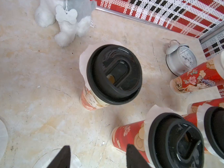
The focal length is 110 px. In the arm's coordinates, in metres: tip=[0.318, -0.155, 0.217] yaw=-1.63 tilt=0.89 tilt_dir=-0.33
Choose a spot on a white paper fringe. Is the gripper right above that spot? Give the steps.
White paper fringe: at (83, 58)
Spot straight below the gripper: (72, 140)
Offset right in the picture ≈ -0.011 m (measured parallel to the ground, though from here the point appears right of the landing spot)
Offset up in the picture ≈ 0.111 m
Picture right, in the arm's axes = (cos(yaw), sin(yaw)) = (cos(-1.63), sin(-1.63)) = (-0.059, -0.998)
Picture up, in the arm's axes = (-sin(yaw), cos(yaw)) = (0.998, -0.059)
Move = offset right · picture right + offset up · picture up = -0.011 · (-0.059, -0.998) + 0.111 · (0.998, -0.059) = (0.111, 0.004) m
Target = tip + move = (0.318, -0.155) + (0.111, 0.004) = (0.429, -0.151) m
Length of the move = √(0.111² + 0.004²) = 0.111 m
Lined up (within 0.02 m)? 0.111 ≥ 0.02, so no
